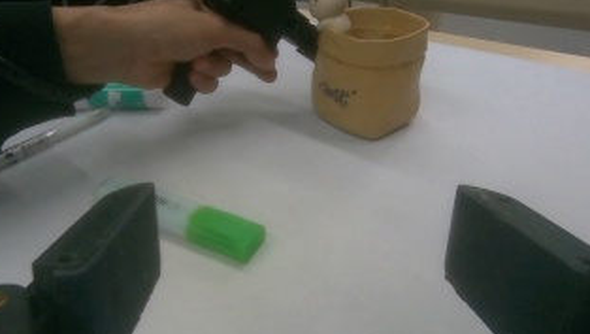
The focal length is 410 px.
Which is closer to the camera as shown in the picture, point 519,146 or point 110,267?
point 110,267

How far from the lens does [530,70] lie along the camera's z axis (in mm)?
410

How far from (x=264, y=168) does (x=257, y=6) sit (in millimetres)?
111

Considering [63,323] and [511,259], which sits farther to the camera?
[511,259]

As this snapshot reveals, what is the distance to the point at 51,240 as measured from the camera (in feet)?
0.784

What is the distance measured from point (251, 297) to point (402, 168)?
0.469ft

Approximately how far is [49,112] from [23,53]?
0.045m

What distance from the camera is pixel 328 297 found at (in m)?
0.205

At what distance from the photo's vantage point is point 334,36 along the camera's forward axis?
0.288m

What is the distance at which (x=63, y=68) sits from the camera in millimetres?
257

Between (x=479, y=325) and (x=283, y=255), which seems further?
(x=283, y=255)

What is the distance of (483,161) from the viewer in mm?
293

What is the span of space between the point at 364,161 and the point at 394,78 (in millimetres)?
60

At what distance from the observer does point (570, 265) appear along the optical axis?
2.73 inches

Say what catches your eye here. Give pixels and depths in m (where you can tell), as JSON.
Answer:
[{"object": "tan pouch-shaped cup", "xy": [370, 70], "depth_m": 0.284}, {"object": "teal cap", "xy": [117, 97], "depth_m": 0.363}, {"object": "clear pen", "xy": [8, 163]}, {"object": "green-capped highlighter", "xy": [210, 231], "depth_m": 0.224}]

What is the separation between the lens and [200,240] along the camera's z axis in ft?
0.741

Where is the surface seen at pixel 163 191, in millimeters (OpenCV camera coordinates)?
(-85, 16, 257)

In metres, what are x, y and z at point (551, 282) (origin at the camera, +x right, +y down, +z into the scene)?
(0.044, 0.020, 0.073)
